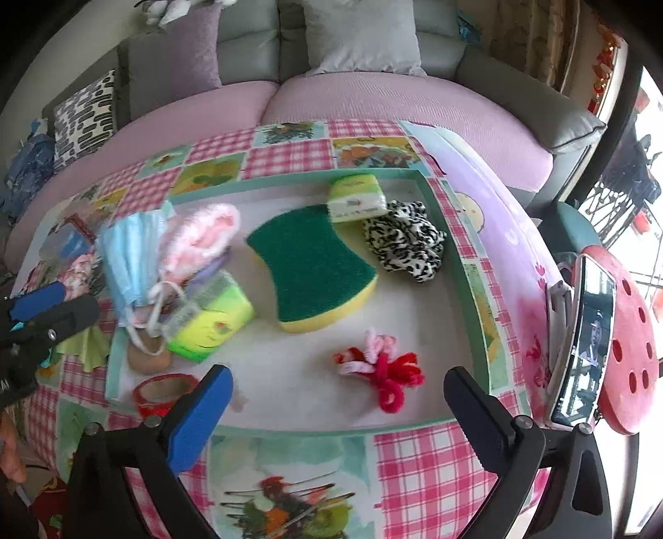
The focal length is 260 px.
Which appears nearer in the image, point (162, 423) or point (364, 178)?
point (162, 423)

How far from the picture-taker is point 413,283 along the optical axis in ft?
0.658

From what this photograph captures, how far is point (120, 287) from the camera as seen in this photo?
0.147 m

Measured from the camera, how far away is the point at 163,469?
43 millimetres

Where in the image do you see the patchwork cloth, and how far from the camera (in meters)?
(435, 472), 0.135 meters

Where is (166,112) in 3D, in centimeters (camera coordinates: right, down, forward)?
(-54.4, -57.5, 52.2)

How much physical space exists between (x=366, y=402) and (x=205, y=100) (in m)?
0.867

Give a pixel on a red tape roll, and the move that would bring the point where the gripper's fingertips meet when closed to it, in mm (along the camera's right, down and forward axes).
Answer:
(163, 391), offset (-133, 39, 21)

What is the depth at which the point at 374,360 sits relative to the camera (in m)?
0.155

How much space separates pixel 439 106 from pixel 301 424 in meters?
0.657

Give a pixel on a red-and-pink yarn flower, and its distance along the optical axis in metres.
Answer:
[382,369], 0.152 metres

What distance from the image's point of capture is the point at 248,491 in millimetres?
130

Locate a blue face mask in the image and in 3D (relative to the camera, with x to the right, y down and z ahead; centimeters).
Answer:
(132, 258), at (-16.7, -2.8, 15.8)

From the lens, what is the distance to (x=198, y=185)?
29.6 centimetres

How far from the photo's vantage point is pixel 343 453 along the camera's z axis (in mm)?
147

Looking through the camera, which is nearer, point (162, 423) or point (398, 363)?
point (162, 423)

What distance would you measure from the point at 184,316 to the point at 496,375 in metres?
0.233

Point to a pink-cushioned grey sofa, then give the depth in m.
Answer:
[372,100], 0.445 m

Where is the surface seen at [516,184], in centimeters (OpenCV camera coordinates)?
(50.5, -30.2, 53.5)

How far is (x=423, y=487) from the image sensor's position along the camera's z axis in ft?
0.427

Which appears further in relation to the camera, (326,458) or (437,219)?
(437,219)

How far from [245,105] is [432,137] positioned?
48.1cm

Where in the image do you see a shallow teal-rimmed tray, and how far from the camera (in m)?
(434, 318), 0.185 m
